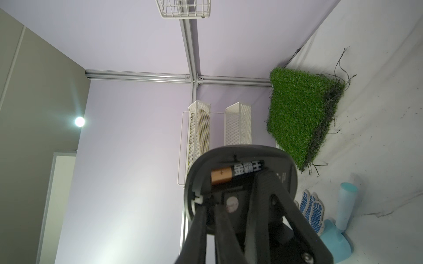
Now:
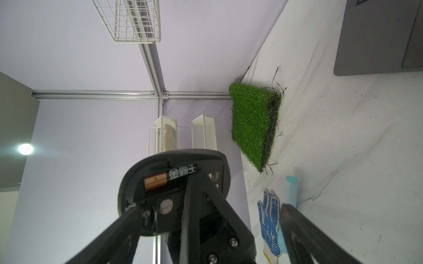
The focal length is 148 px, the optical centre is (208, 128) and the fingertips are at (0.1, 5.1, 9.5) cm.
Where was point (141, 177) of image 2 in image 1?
[208, 170]
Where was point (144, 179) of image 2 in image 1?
[210, 172]
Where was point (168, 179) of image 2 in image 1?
[233, 174]
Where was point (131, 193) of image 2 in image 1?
[199, 185]
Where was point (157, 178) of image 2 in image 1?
[223, 173]
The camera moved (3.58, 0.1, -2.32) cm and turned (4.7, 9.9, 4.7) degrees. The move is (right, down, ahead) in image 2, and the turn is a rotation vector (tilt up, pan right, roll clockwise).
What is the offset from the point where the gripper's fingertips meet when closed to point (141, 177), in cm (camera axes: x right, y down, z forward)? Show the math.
Match in image 1: (208, 170)
Lens distortion: small
Without the rotation = (208, 170) rotated by (-4.7, -9.9, -4.7) degrees = (186, 185)
Disparity in x = 186 - 141 = 45 px
Pixels from centre = 186 - 208 = -22 px
Depth = (focal length * move right - pixels from centre * move ahead) / disparity = (148 * 3.58 - (-22) * (-2.32)) / 45 = (529.84 - 51.04) / 45 = 478.8 / 45 = 10.6 cm
Right of the camera: about -4.8 cm
Down from the camera: about 3.3 cm
Offset = (right, down, depth) - fingertips = (-4.8, 3.3, 10.6) - (0.1, 5.1, 9.5) = (-4.9, -1.8, 1.1) cm
Between the fingers? no
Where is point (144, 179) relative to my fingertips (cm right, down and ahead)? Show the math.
Match in image 1: (210, 172)
Lens distortion: small
Without the rotation = (210, 172) rotated by (-4.7, -9.9, -4.7) degrees = (188, 187)
Disparity in x = 188 - 144 = 44 px
Pixels from centre = 188 - 208 = -20 px
Depth = (focal length * move right - pixels from centre * move ahead) / disparity = (148 * 3.58 - (-20) * (-2.32)) / 44 = (529.84 - 46.4) / 44 = 483.44 / 44 = 11.0 cm
Right of the camera: about -4.8 cm
Down from the camera: about 3.5 cm
Offset = (right, down, depth) - fingertips = (-4.8, 3.5, 11.0) - (0.1, 5.1, 9.5) = (-4.9, -1.6, 1.5) cm
Between the fingers? no
